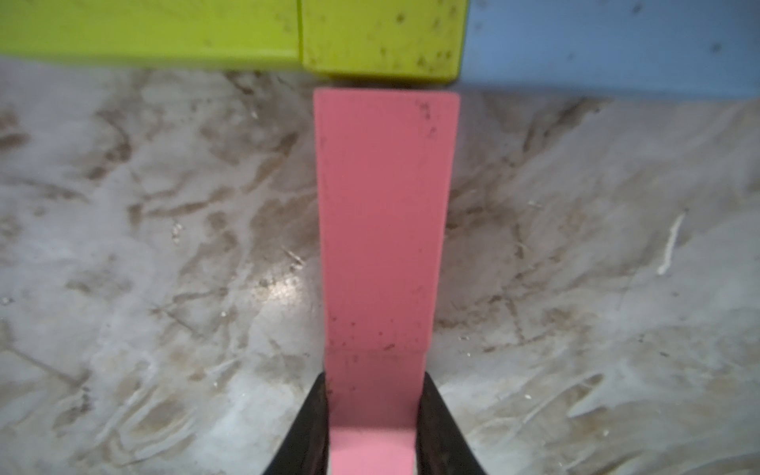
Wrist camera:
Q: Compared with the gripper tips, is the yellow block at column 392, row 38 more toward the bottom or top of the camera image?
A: Top.
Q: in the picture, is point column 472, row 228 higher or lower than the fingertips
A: Higher.
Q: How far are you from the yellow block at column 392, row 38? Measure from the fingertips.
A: Roughly 9.6 cm.
